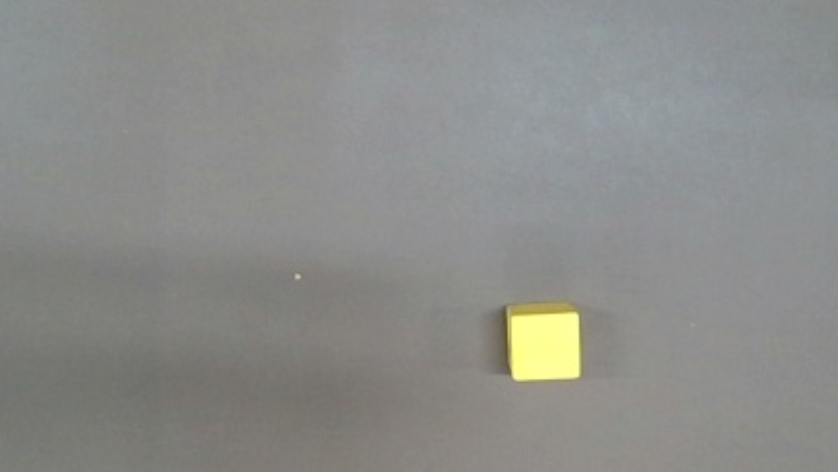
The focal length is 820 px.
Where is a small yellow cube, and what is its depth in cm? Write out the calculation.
Pixel: (540, 327)
Endpoints: (543, 302), (543, 380)
Size in the image = 380 - 302 = 78 px
Actual size ≈ 5.8 cm
Distance = focal length * actual size / size in the image = 820 * 5.8 / 78 = 61.0 cm
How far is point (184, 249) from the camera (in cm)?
63.6
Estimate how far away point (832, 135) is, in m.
0.622
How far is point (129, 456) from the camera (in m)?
0.656
